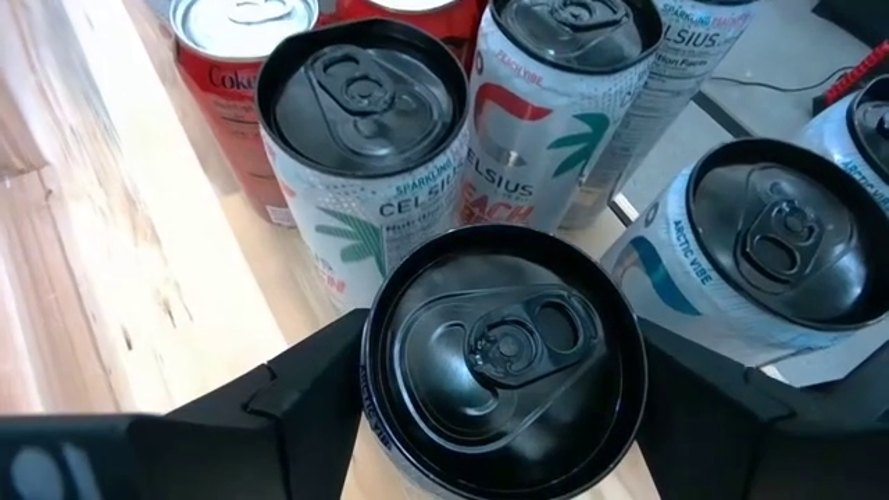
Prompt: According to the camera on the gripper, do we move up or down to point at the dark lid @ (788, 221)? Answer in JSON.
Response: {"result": "up"}

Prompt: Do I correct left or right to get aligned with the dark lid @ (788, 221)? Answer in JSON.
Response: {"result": "right"}

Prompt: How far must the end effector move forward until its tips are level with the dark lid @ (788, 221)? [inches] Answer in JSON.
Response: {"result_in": 0.5}

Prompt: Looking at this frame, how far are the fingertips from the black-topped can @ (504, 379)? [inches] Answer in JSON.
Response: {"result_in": 0.9}

